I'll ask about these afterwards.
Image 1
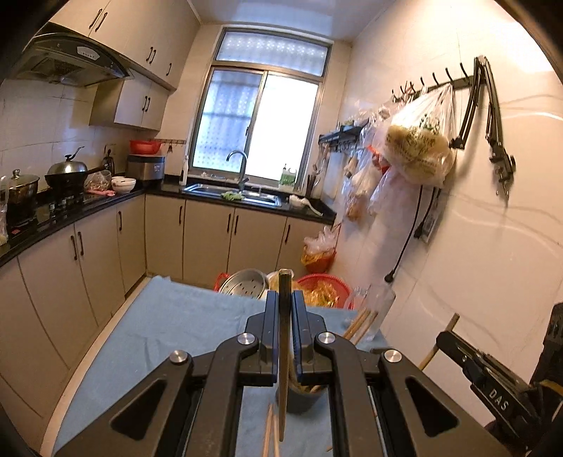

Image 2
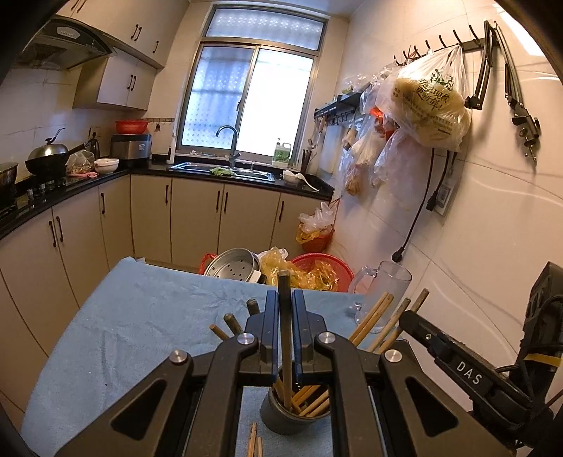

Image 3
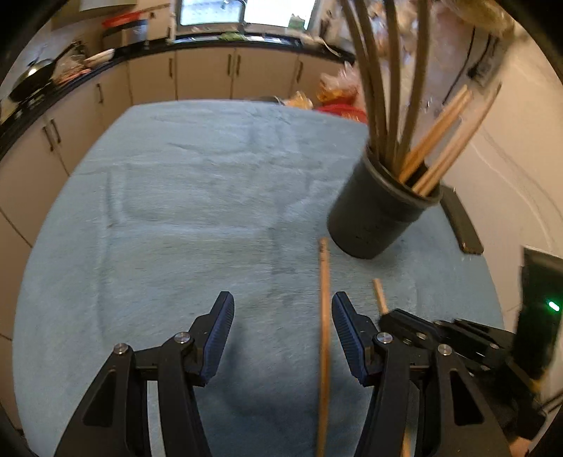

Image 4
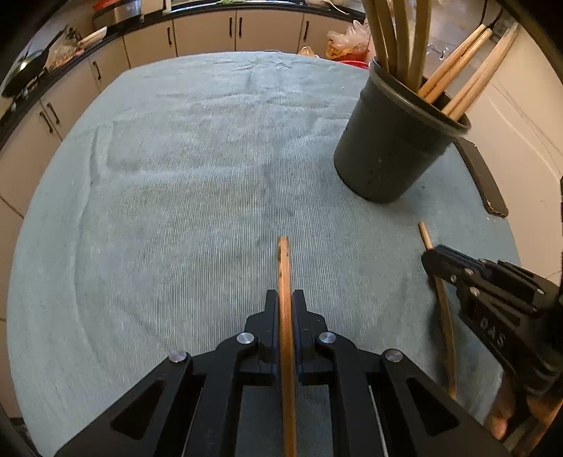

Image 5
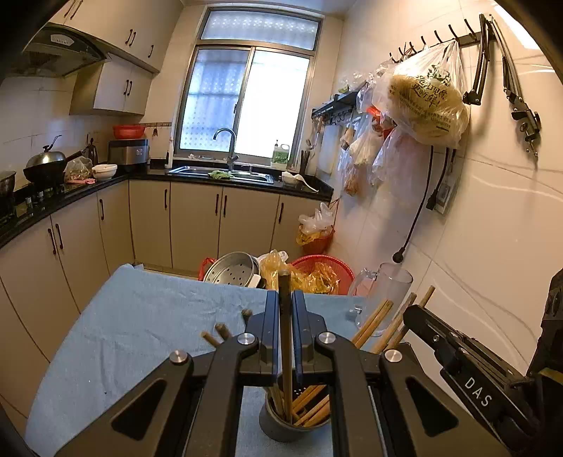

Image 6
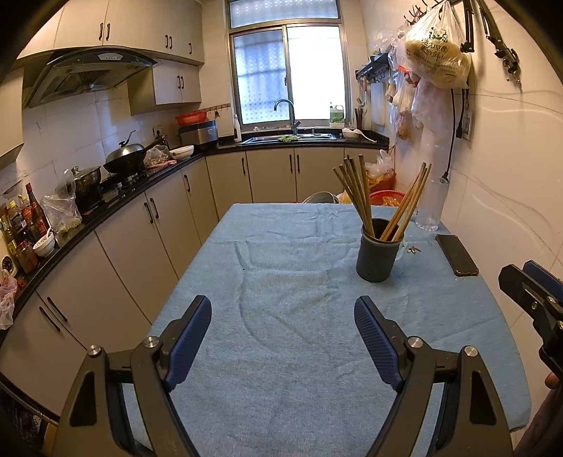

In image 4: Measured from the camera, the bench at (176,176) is 15.2 cm away.
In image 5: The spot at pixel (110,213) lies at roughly 103.8 cm from the camera.
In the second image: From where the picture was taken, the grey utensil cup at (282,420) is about 18.3 cm away.
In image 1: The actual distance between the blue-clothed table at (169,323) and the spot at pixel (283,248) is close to 118.0 cm.
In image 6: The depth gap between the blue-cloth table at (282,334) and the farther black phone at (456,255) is 9.6 cm.
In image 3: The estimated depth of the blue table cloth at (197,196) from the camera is 21.2 cm.
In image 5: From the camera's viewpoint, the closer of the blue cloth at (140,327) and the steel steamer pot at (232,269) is the blue cloth.
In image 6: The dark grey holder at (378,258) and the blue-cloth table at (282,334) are 21.0 cm apart.
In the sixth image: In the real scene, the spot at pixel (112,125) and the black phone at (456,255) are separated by 201.7 cm, point to point.
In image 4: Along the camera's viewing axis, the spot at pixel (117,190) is 14.1 cm out.
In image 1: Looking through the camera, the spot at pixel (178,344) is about 38.2 cm away.
